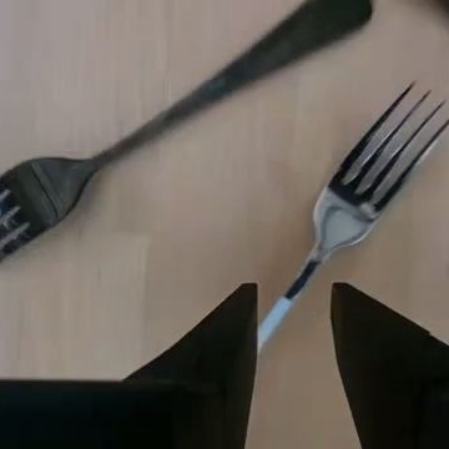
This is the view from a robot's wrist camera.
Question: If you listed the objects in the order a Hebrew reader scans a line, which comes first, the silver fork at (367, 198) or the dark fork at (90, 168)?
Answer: the silver fork

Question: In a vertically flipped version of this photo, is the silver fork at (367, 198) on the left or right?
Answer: right

